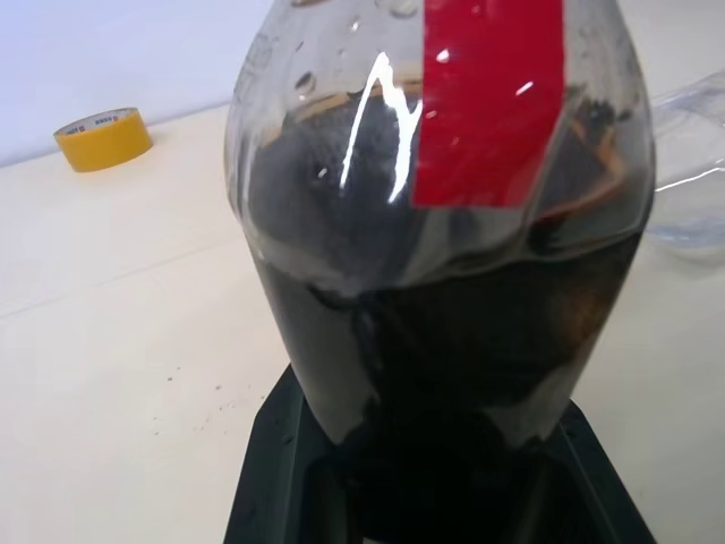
(1) I'd like to know the distance between the surface at column 170, row 269 and the surface at column 326, row 452. I need it in centimetres.
Solution: 23.0 cm
(2) What distance is the surface at column 283, row 381 from the camera at? I need it in centimetres.
Solution: 7.8 cm
(3) distance from camera to the surface at column 515, row 53? I need it in centimetres.
Solution: 8.4 cm
(4) how far away is the surface at column 515, row 53 from the surface at column 283, row 381
I need it in centimetres.
Solution: 7.5 cm
(5) Estimate how far from the lens the surface at column 170, row 269 is. I need it in centimetres.
Solution: 26.4 cm
(6) Please tell me the depth of the surface at column 563, row 445 as seen from the camera. I need it in centimetres.
Solution: 6.7 cm
